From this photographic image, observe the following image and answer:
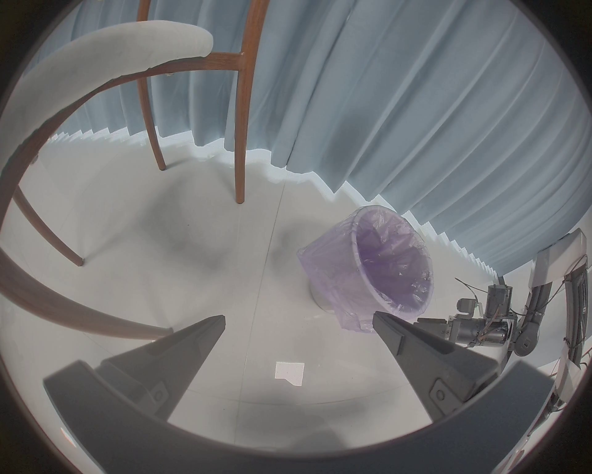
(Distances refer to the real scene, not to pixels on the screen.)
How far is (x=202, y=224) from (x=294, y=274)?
30.7 centimetres

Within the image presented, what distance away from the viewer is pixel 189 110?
0.445m

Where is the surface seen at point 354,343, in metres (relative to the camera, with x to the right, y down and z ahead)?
(0.171, 0.305, 0.393)

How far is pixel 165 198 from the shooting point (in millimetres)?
420

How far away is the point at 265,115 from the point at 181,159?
36.6cm

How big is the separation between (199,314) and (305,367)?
0.950ft

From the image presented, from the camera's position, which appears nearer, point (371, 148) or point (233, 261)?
point (233, 261)

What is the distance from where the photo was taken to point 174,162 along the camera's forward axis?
0.490 meters

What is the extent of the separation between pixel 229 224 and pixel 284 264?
0.658ft

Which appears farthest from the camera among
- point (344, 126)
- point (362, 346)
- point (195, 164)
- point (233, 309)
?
point (195, 164)

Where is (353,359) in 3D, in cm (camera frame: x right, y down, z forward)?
(16.2, 34.5, 36.7)

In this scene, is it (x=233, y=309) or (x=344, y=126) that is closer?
(x=233, y=309)

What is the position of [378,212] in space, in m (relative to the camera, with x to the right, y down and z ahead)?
(0.173, -0.053, 0.308)

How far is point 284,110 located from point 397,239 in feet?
1.803

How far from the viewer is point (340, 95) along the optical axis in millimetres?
354

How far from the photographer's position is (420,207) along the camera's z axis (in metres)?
0.694

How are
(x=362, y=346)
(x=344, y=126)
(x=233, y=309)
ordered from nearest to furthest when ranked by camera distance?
(x=233, y=309), (x=362, y=346), (x=344, y=126)

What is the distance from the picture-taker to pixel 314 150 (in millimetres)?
531

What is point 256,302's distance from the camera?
37.7 cm

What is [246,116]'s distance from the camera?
0.260 metres

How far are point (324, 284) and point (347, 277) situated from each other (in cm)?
4.8

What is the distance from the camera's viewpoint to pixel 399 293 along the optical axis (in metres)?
0.277

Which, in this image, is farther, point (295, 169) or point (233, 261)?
point (295, 169)
